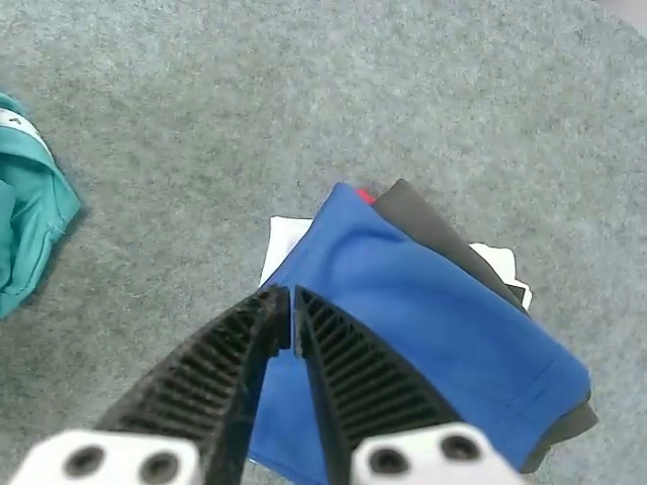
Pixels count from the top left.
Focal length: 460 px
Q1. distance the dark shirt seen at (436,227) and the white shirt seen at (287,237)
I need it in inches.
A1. 3.6 in

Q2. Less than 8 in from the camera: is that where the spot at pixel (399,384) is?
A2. yes

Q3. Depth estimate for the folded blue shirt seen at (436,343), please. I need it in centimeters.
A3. 22.9 cm

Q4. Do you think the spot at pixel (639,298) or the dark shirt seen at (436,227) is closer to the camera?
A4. the dark shirt seen at (436,227)

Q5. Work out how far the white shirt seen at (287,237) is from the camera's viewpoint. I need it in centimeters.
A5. 28.4 cm

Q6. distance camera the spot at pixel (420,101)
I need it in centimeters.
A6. 30.7 cm

